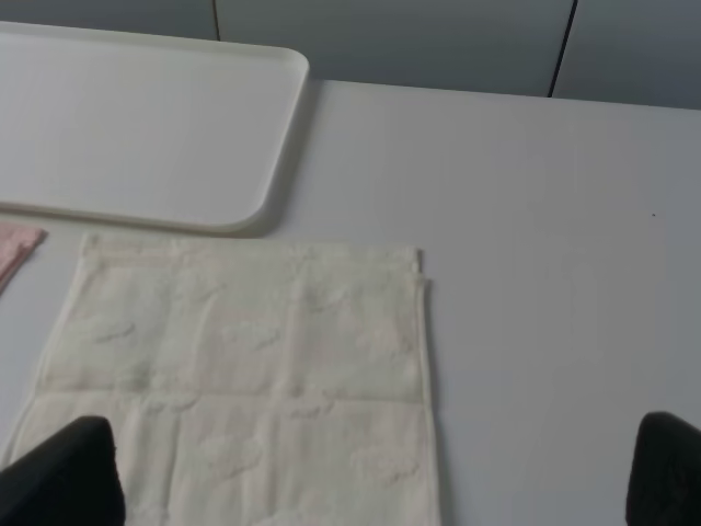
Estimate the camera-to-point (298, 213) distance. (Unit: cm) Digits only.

53.2

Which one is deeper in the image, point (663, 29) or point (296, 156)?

point (663, 29)

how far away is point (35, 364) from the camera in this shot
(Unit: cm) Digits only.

43.2

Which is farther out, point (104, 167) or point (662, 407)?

point (104, 167)

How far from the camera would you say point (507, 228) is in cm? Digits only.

53.2

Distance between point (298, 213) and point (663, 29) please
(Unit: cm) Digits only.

44.6

